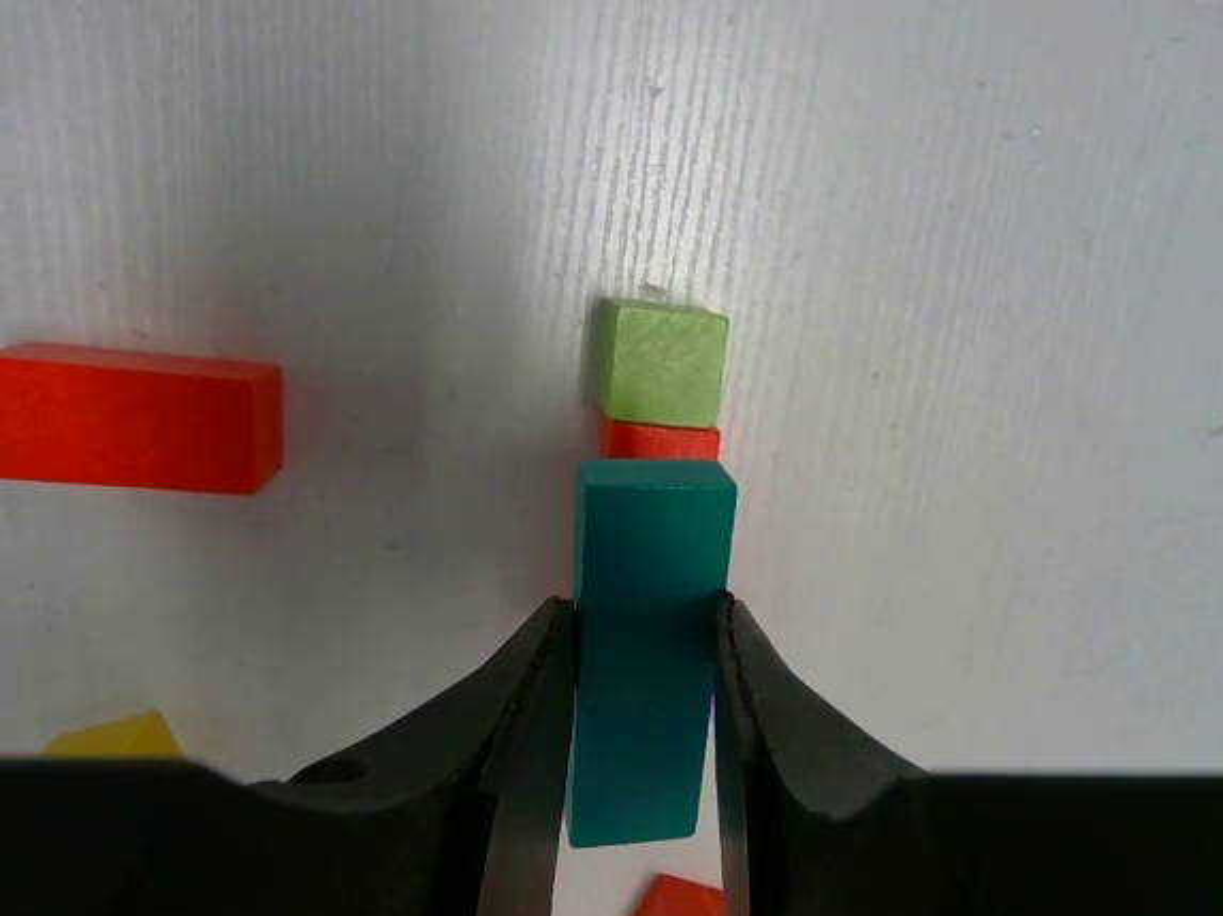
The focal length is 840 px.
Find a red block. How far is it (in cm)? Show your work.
Pixel: (88, 415)
Endpoints: (135, 485), (144, 353)
Span in pixels = √((144 − 135)² + (485 − 353)²) = 132 px
Actual span ≈ 2.7 cm
Depth = focal length × actual span / span in pixels = 840 × 2.7 / 132 = 17.2 cm
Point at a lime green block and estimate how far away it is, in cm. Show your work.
Pixel: (662, 353)
Endpoints: (654, 424), (666, 307)
Span in pixels = √((666 − 654)² + (424 − 307)²) = 118 px
Actual span ≈ 2.5 cm
Depth = focal length × actual span / span in pixels = 840 × 2.5 / 118 = 17.8 cm
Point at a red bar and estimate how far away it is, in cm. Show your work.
Pixel: (624, 438)
Endpoints: (600, 436), (720, 439)
Span in pixels = √((720 − 600)² + (439 − 436)²) = 120 px
Actual span ≈ 2.7 cm
Depth = focal length × actual span / span in pixels = 840 × 2.7 / 120 = 18.9 cm
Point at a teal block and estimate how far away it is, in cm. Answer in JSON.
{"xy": [656, 517], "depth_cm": 13.5}
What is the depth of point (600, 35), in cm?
18.2
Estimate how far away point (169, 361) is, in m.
0.17
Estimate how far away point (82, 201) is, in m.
0.17
